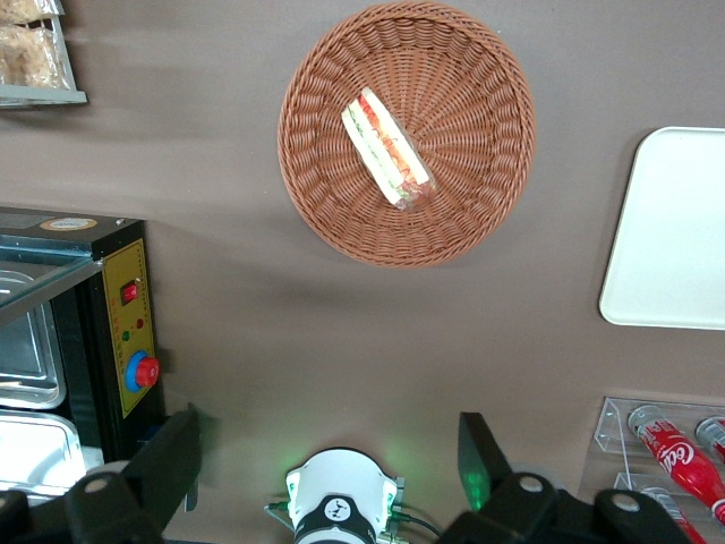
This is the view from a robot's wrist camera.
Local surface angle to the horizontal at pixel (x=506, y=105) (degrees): 63
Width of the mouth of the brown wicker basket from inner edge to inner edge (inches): 10.8
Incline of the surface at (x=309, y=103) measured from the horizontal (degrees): 61
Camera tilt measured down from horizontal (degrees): 70
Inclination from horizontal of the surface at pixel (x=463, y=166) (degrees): 1
